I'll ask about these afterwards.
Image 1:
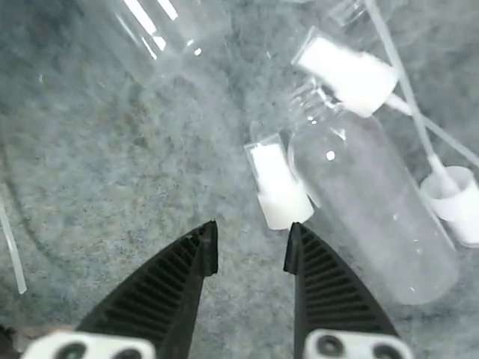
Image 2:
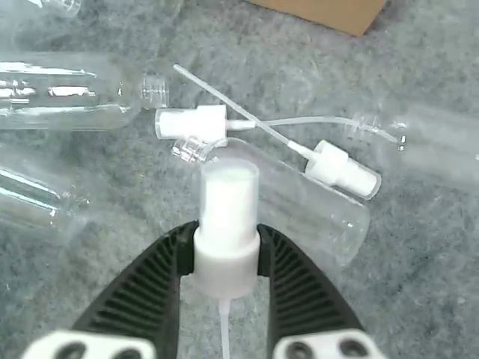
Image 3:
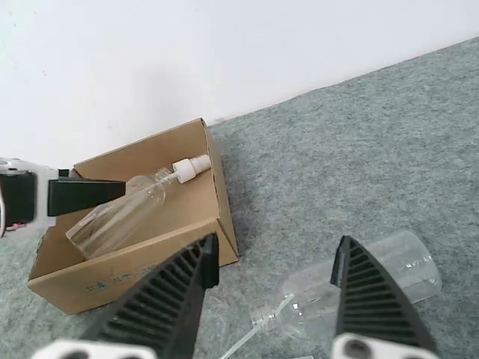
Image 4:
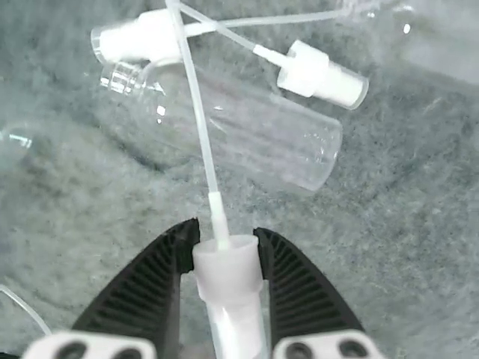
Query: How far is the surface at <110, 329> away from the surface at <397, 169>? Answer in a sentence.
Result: I'd say 16.8 cm.
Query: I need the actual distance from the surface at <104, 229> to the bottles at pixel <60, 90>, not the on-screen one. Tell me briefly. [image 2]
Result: 9.4 cm
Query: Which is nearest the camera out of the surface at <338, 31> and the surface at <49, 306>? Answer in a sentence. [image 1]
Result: The surface at <338, 31> is nearer the lens.
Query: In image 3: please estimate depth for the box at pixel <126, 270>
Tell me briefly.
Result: Approximately 27.1 cm.
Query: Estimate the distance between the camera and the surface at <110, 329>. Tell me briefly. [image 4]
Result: About 8.0 cm from the camera.
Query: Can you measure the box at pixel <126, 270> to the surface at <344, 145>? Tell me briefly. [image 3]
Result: About 24.3 cm, straight-line.
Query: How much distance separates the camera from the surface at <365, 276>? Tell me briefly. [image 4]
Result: Around 21.4 cm.
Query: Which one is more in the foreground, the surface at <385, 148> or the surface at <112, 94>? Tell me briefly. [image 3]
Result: The surface at <385, 148>, it seems.
